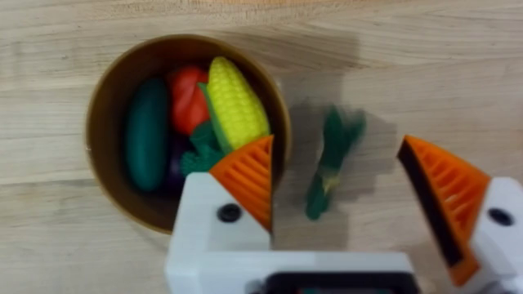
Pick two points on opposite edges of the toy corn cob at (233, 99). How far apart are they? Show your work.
Physical size ≈ 3.2 cm
Endpoints: (209, 110), (253, 91)
Size in the image = √((253 − 209)² + (110 − 91)²) = 48 px
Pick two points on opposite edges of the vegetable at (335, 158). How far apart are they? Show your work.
Physical size ≈ 9.8 cm
Endpoints: (322, 213), (347, 114)
Size in the image = √((347 − 322)² + (213 − 114)²) = 102 px
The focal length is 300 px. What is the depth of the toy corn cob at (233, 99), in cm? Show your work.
Depth = focal length × physical size ÷ size in the image = 300 × 3.2 ÷ 48 = 20.0 cm
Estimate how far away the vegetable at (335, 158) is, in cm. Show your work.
Depth = focal length × physical size ÷ size in the image = 300 × 9.8 ÷ 102 = 28.8 cm
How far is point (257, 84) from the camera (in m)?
0.215
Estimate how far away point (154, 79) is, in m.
0.224
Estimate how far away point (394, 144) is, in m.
0.290
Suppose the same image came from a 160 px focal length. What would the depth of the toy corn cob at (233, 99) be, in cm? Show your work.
Depth = focal length × physical size ÷ size in the image = 160 × 3.2 ÷ 48 = 10.7 cm
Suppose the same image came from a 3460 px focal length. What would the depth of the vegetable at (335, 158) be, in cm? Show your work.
Depth = focal length × physical size ÷ size in the image = 3460 × 9.8 ÷ 102 = 332.4 cm
